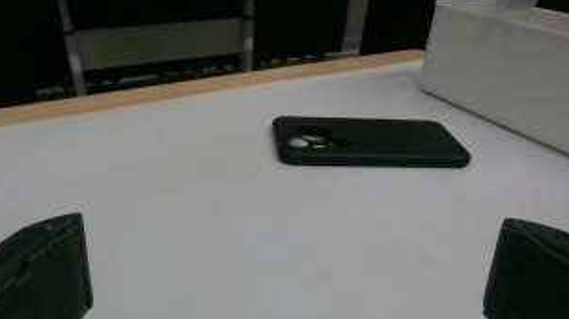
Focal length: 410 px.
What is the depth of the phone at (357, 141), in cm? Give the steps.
Actual size ≈ 16.1 cm
Opposite edges: (276, 140), (457, 143)
Size in the image = √((457 − 276)² + (143 − 140)²) = 181 px
Distance = focal length × actual size / size in the image = 410 × 16.1 / 181 = 36.5 cm
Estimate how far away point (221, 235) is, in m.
0.255
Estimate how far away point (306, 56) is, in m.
2.595
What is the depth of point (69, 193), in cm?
28.5
